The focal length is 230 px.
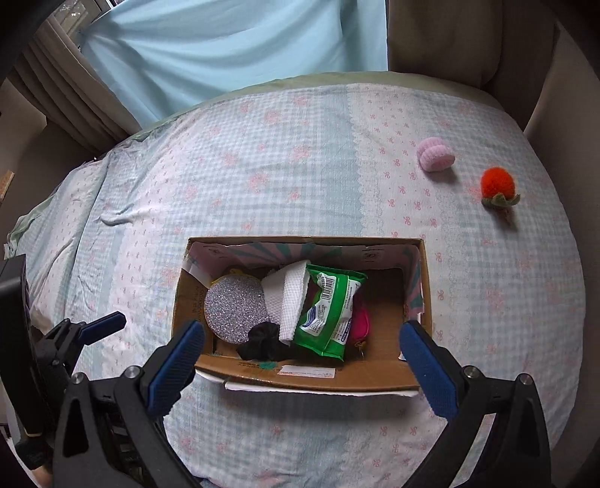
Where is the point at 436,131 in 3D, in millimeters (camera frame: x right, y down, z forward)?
(305, -283, 394)

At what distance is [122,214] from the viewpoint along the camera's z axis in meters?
0.533

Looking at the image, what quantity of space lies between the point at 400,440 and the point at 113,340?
63.2cm

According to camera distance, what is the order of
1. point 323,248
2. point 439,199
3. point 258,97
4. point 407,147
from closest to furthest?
point 323,248, point 439,199, point 407,147, point 258,97

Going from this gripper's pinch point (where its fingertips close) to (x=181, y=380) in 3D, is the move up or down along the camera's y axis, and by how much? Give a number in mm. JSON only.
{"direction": "down", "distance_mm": 18}

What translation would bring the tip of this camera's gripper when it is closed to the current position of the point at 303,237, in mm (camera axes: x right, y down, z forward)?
(3, -59, 143)

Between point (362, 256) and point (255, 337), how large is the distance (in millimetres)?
176

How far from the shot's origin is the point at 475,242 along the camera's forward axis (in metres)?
0.308

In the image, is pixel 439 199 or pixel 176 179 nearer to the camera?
pixel 439 199

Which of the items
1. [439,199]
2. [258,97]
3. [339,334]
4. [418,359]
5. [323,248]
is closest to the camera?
[418,359]

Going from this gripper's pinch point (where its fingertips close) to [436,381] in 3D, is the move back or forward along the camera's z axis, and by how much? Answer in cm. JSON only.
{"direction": "back", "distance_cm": 5.9}

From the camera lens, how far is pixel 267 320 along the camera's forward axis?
0.326 metres

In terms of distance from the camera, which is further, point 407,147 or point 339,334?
point 407,147

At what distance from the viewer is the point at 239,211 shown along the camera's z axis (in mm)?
428

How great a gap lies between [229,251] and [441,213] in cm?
35.2

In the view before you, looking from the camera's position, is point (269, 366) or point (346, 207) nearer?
point (269, 366)

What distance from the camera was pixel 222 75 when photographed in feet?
2.383

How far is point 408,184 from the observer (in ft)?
1.214

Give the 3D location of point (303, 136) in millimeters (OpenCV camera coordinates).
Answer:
(8, -266, 459)

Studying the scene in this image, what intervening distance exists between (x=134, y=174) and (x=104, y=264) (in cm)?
31.6

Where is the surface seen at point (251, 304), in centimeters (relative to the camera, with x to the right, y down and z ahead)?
(-7.3, 7.0, 33.0)

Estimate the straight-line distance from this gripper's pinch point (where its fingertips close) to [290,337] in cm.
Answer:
12.3

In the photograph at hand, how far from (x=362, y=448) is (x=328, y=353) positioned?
177mm

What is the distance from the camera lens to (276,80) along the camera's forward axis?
0.585 meters

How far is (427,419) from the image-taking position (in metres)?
0.238

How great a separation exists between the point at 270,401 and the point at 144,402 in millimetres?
299

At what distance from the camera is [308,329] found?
10.01 inches
